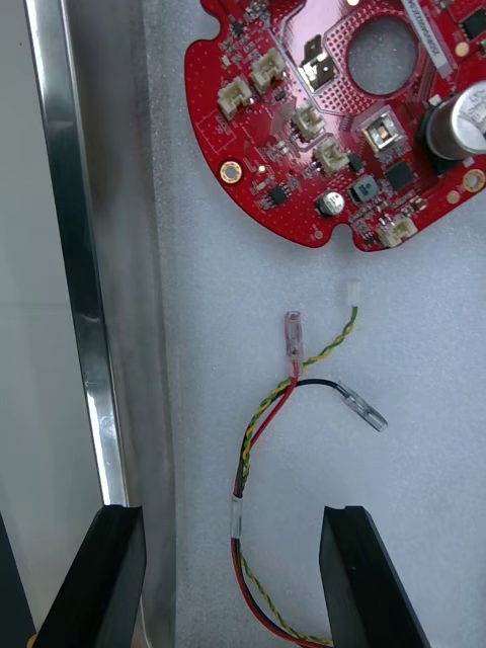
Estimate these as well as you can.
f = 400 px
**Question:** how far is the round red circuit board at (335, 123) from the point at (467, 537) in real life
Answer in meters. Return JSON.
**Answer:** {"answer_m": 0.16}

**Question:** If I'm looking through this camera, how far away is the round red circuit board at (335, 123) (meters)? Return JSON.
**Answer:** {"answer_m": 0.11}

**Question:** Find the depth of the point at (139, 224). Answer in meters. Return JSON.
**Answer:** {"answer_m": 0.13}

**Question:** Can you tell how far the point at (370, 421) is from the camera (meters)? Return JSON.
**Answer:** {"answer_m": 0.15}

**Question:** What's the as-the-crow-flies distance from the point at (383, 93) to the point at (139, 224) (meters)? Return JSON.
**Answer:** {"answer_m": 0.08}

